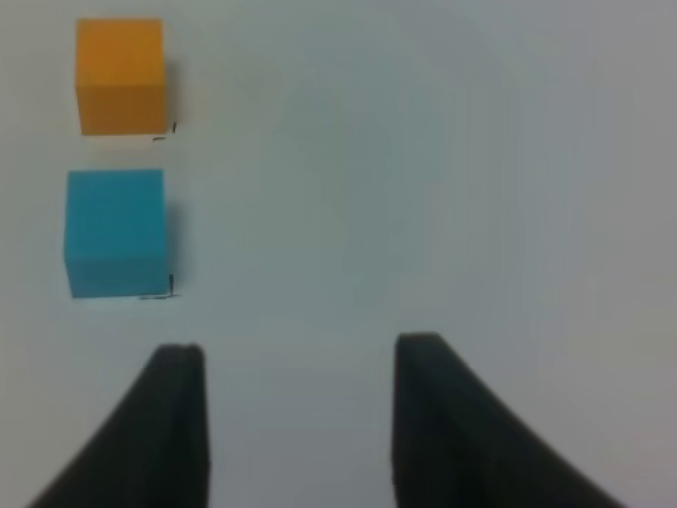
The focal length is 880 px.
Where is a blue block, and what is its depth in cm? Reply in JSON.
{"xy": [117, 232], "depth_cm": 35.5}
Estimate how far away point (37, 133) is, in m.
0.43
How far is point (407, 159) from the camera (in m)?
0.43
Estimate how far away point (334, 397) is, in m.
0.36
